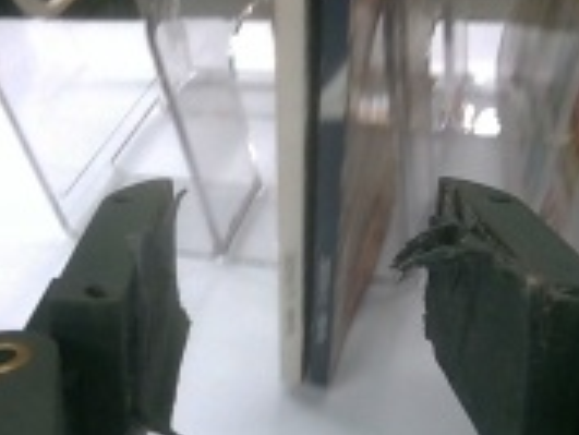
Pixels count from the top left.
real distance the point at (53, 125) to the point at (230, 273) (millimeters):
100
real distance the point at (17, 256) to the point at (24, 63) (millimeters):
92
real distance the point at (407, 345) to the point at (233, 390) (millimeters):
63
